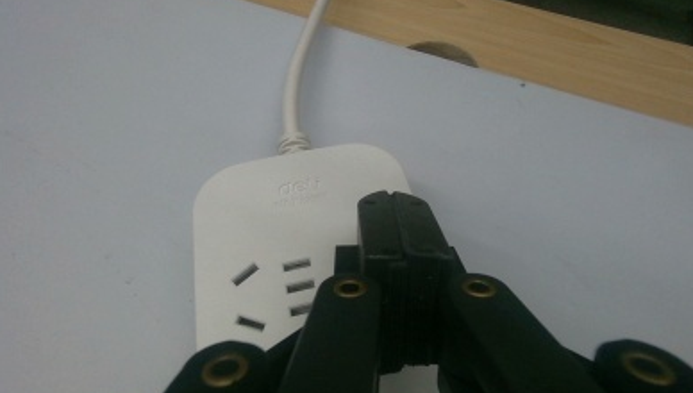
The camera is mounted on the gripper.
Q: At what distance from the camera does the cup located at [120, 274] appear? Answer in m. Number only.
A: No cup in this image.
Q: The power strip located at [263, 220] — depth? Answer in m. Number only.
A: 0.113
